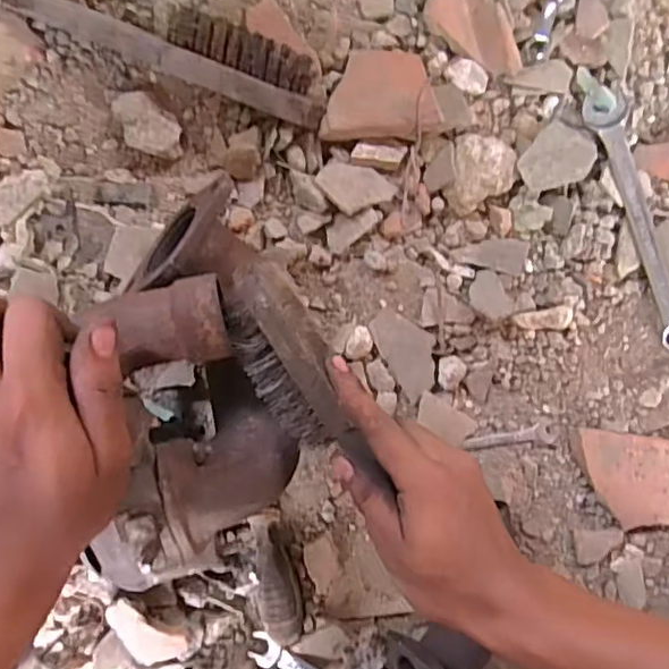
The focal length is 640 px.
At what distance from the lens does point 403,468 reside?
0.35 m

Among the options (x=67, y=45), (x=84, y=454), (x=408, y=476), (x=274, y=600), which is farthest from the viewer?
(x=67, y=45)

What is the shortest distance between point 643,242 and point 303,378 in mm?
296

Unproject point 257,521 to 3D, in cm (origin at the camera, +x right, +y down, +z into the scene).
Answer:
(-5.7, 14.0, 47.6)

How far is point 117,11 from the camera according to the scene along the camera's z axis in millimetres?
509

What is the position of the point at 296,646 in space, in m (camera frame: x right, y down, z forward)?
(-0.029, 0.238, 0.477)

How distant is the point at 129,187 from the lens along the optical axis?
506 millimetres

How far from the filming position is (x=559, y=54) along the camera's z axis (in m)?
0.50

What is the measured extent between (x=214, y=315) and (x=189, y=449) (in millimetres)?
86

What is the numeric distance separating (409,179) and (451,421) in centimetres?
18.8

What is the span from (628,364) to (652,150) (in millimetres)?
169

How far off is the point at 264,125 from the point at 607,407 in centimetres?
34.5

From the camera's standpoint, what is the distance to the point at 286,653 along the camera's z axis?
477 mm

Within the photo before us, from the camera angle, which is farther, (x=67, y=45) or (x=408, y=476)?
(x=67, y=45)

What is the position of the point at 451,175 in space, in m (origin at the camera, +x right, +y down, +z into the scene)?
(0.091, -0.122, 0.491)

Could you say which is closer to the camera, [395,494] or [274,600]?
[395,494]

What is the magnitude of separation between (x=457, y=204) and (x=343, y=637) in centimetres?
33.9

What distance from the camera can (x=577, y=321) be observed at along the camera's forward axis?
1.647ft

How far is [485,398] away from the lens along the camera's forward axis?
49.5 centimetres

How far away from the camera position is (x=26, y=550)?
285 millimetres

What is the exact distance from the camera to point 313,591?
0.48m

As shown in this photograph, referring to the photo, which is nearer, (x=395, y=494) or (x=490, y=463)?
(x=395, y=494)

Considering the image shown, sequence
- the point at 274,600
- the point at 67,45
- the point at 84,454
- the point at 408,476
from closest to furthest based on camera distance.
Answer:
1. the point at 84,454
2. the point at 408,476
3. the point at 274,600
4. the point at 67,45
